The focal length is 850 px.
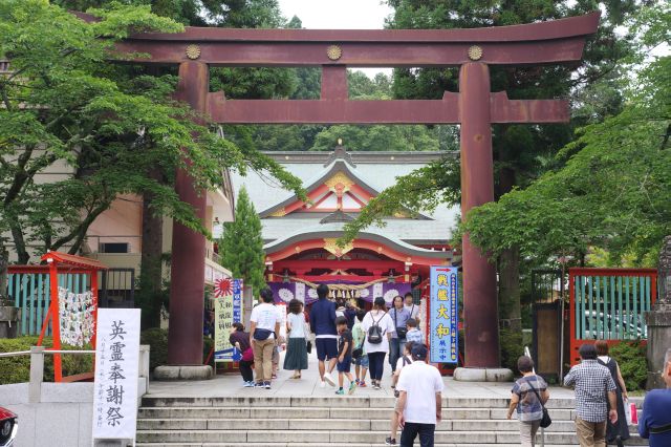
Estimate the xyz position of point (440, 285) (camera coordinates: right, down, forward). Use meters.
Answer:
(1.95, 1.16, 15.82)

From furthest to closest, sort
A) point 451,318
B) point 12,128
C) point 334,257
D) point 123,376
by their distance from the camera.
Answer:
point 334,257
point 451,318
point 12,128
point 123,376

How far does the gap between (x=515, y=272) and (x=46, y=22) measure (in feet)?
36.4

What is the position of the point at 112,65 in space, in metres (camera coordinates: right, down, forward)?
(-4.27, -3.02, 16.38)

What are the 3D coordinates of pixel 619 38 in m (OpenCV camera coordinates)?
(6.31, -4.12, 19.02)

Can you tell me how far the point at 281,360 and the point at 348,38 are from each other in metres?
10.2

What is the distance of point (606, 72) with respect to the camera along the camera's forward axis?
19.0 m

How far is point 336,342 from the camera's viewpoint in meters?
13.6

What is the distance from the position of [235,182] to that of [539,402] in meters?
29.7

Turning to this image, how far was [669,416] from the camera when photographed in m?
5.98

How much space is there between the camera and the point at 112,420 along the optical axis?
34.3 feet

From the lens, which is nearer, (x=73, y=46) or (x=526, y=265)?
(x=73, y=46)

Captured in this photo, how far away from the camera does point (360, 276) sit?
3095 centimetres

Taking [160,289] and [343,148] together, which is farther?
[343,148]

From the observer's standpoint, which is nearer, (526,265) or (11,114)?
(11,114)

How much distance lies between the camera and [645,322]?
13.7 m

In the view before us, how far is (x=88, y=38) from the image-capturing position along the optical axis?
44.8ft

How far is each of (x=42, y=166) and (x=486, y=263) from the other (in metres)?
8.01

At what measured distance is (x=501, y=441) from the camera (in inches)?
439

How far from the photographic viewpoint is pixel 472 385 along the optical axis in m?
14.6

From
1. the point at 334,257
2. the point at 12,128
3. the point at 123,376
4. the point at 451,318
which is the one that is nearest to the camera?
the point at 123,376

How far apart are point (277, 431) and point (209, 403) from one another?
1.22 m

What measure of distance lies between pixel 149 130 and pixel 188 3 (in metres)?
6.95
